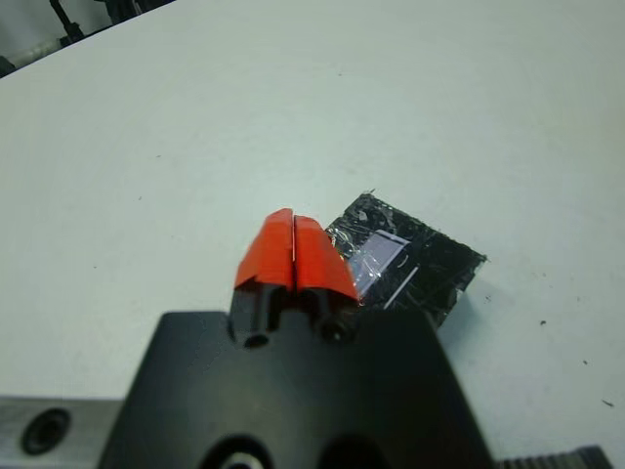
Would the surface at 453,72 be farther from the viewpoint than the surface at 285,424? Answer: Yes
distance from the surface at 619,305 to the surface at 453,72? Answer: 0.208 meters
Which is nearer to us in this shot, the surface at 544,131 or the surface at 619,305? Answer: The surface at 619,305
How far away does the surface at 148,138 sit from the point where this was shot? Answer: 0.245 meters
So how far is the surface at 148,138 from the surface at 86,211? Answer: 0.079 meters
